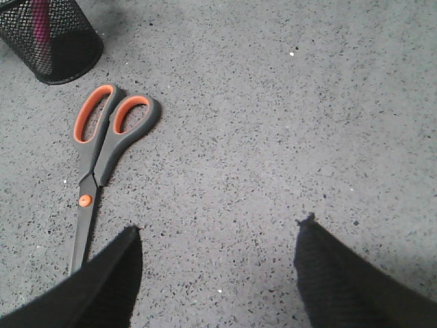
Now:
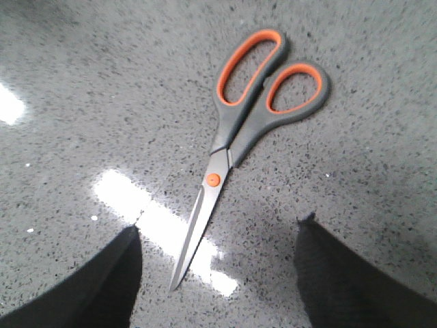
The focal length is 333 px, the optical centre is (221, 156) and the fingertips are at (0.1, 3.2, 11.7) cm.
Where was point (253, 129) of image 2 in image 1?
[108, 151]
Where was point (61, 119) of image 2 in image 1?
out of view
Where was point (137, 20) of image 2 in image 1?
[5, 119]
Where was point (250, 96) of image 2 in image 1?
[100, 129]
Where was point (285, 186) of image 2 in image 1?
[147, 183]
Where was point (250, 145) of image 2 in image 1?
[111, 164]
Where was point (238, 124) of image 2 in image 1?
[96, 151]
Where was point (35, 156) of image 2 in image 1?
out of view
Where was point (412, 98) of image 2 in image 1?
[216, 92]
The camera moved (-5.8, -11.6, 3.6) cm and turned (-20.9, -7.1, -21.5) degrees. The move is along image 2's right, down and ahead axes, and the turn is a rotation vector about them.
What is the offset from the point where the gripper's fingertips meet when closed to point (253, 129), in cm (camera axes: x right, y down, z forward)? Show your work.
Match in image 1: (108, 151)
Lens distortion: small
Without the rotation = (108, 151) rotated by (20.9, 7.1, 21.5) degrees = (177, -9)
Disparity in y = -9 - 129 = -138 px
Pixels from centre = -9 - 156 = -165 px
Depth = (focal length * move down - pixels from centre * move ahead) / disparity = (333 * (-11.6) - (-165) * 3.6) / (-138) = (-3862.8 - (-594)) / (-138) = -3268.8 / (-138) = 23.7 cm
Right of the camera = (x - centre x) * depth / focal length = (253 - 221) * 23.7 / 333 = 2.3 cm
Down from the camera = (y - centre y) * depth / focal length = (129 - 156) * 23.7 / 333 = -1.9 cm
Offset = (right, down, depth) - fingertips = (2.3, -1.9, 23.7) - (0.1, 3.2, 11.7) = (2.2, -5.1, 12.0) cm
Between the fingers? no
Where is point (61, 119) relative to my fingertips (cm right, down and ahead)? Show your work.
Match in image 1: out of view, so can't triangulate
Depth by eye ~ 27.5 cm
Right of the camera = (x - centre x) * depth / focal length = (61 - 221) * 27.5 / 333 = -13.2 cm
Down from the camera = (y - centre y) * depth / focal length = (119 - 156) * 27.5 / 333 = -3.1 cm
Offset = (right, down, depth) - fingertips = (-13.2, -3.1, 27.5) - (0.1, 3.2, 11.7) = (-13.3, -6.3, 15.8) cm
Between the fingers? no
